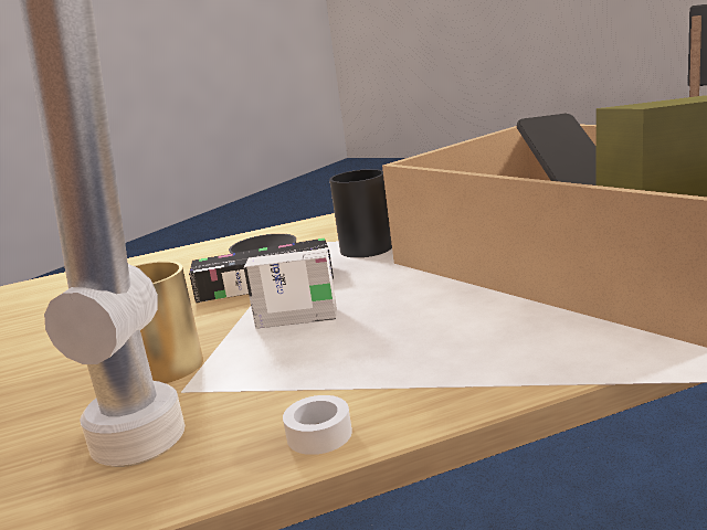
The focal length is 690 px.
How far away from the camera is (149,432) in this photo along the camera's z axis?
49.3 centimetres

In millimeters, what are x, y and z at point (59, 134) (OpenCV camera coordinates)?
(-182, -81, 428)

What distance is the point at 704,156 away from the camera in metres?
0.619

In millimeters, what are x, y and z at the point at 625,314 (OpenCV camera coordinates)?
(235, 42, 598)

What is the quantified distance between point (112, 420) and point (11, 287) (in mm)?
548

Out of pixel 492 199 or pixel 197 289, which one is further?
pixel 197 289

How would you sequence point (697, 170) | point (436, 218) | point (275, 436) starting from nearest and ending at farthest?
point (275, 436) < point (697, 170) < point (436, 218)

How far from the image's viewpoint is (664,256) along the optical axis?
0.553 m

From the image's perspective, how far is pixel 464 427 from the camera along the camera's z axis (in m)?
0.489

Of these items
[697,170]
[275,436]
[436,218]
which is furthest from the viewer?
[436,218]

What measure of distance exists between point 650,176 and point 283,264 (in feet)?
1.129

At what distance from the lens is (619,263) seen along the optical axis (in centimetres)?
58.8

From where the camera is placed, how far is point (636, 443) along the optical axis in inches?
59.28

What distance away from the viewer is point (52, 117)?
425mm

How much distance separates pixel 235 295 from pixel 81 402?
236 millimetres

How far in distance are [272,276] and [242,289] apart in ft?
0.411

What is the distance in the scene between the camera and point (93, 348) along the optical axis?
470 mm

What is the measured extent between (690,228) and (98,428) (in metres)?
0.462

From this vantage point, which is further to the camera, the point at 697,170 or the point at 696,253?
the point at 697,170

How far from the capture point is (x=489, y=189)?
67.7cm

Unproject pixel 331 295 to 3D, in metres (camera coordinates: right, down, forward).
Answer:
(-0.021, 0.030, 0.688)

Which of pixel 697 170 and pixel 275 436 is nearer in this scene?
pixel 275 436

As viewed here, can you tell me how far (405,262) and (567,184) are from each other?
252 millimetres
